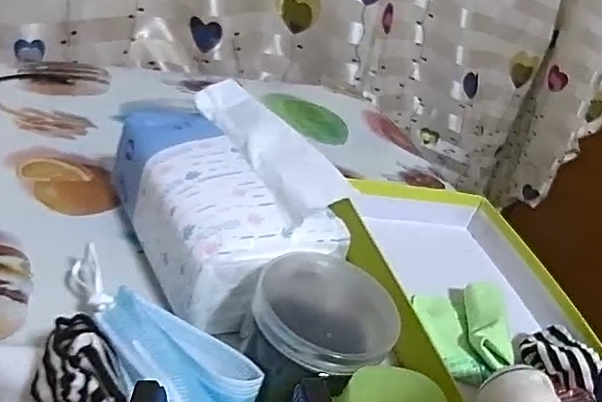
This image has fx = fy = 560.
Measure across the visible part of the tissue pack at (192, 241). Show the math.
Actual span ≈ 8.0 cm
Opposite edges: (160, 285), (250, 165)
Span in pixels = √((250 − 160)² + (285 − 165)²) = 150 px
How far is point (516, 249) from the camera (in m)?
0.41
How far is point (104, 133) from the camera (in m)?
0.44
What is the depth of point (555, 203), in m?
1.03
